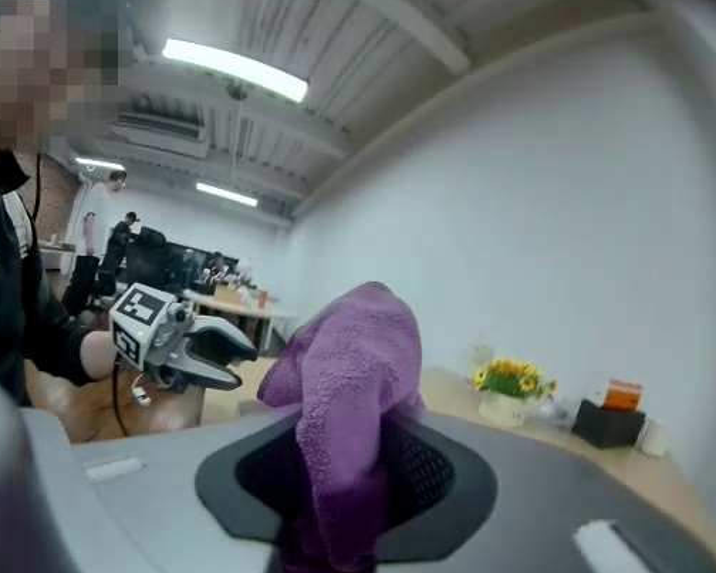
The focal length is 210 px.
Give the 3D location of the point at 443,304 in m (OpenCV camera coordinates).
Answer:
(0.464, 0.097, 1.111)

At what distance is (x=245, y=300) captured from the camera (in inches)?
59.57

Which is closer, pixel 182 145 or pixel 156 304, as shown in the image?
pixel 156 304

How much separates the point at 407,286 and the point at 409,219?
0.489 metres

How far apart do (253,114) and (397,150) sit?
5.240 feet

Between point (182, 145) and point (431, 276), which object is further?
point (182, 145)

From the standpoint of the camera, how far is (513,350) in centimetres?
75.5

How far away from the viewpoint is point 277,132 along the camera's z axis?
8.263ft

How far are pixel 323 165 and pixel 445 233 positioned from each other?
9.124 ft

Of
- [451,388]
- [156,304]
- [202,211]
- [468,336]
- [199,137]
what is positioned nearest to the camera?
[156,304]

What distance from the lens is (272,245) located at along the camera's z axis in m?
5.075

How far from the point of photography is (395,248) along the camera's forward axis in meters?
1.559

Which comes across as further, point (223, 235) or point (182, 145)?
point (223, 235)

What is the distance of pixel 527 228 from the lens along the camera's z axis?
79.5cm

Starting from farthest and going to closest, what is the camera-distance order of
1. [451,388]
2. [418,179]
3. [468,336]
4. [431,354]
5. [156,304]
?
[418,179] > [431,354] > [468,336] > [451,388] > [156,304]

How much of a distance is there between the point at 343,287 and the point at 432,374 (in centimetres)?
143.2

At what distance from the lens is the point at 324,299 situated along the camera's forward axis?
2.462 metres

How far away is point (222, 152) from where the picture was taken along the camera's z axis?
302.5 centimetres

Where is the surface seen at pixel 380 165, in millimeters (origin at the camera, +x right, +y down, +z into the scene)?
(217, -1178, 1950)

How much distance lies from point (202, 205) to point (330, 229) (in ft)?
12.541

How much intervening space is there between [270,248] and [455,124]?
4772mm

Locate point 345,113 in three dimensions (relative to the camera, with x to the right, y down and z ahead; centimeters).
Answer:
(-12.1, -191.9, 202.6)

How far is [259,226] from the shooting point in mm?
4941
